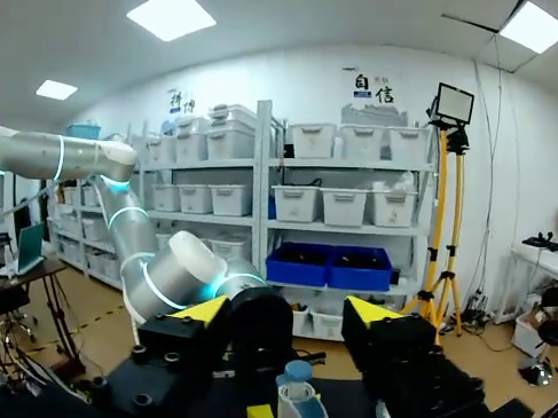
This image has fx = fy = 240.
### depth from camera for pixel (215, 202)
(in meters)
1.80 meters

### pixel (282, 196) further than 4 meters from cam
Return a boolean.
false

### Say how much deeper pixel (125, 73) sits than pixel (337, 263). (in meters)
0.61 meters

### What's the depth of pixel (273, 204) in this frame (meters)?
1.71 meters

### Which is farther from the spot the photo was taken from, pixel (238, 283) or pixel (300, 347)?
pixel (300, 347)

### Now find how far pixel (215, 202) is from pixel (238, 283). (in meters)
1.51 meters

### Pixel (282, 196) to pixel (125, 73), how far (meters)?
2.71 meters

